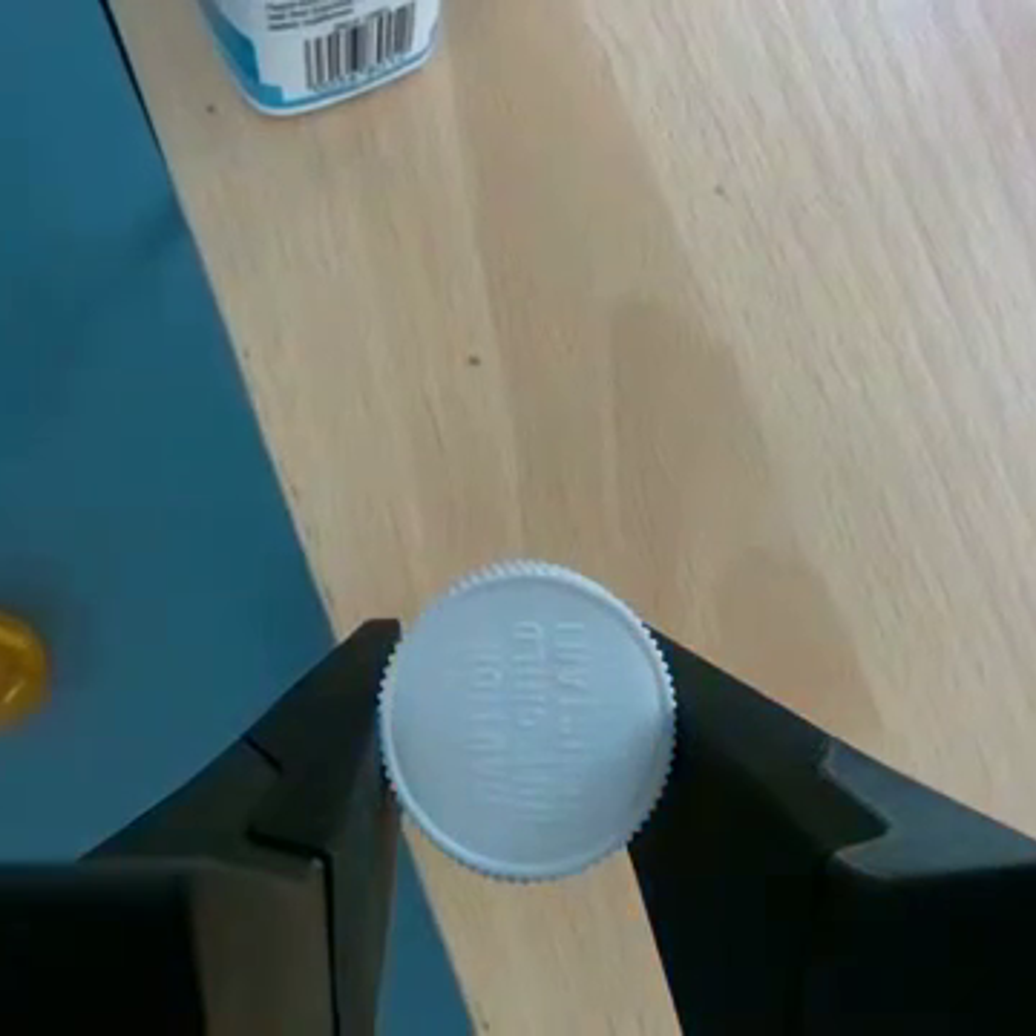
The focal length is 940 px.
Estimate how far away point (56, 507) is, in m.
0.294
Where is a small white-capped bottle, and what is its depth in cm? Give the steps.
Position in the image: (528, 715)
Opposite edges: (421, 615), (637, 831)
Size in the image = √((637 - 421)² + (831 - 615)²) = 305 px
Actual size ≈ 2.5 cm
Depth = focal length · actual size / size in the image = 940 · 2.5 / 305 = 7.7 cm
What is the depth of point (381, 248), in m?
0.161
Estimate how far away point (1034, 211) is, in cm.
17.0
